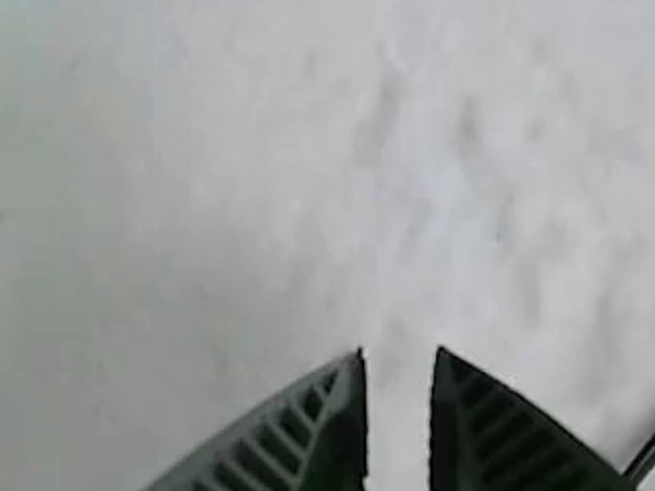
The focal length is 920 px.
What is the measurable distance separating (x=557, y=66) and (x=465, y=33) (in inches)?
0.92

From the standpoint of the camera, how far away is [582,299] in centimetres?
19.0

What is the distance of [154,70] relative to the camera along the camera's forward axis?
230 mm

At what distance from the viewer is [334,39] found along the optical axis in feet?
0.728

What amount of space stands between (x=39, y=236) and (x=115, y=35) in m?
0.053

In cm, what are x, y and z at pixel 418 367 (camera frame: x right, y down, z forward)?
(1.9, 2.6, 19.4)

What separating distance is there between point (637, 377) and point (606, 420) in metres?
0.011

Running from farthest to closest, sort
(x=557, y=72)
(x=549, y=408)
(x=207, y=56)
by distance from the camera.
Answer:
(x=207, y=56) → (x=557, y=72) → (x=549, y=408)

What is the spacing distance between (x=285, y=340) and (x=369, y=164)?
0.044 m

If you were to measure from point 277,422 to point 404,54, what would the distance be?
12.4 centimetres

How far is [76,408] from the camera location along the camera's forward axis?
20.8 centimetres

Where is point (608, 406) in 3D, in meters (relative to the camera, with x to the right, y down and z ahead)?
(0.057, 0.032, 0.183)

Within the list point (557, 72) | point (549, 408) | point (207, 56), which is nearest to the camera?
point (549, 408)

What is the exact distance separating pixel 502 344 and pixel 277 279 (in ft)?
0.170

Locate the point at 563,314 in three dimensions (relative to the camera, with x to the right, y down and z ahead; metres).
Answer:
(0.049, 0.014, 0.190)

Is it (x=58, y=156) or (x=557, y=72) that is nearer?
(x=557, y=72)

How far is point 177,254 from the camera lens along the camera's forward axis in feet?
0.702

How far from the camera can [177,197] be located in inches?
8.59

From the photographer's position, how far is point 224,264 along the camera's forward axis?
21.0cm

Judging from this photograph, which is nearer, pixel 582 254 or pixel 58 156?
pixel 582 254

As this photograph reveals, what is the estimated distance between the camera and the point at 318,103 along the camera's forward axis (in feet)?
0.714

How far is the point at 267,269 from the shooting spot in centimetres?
20.8
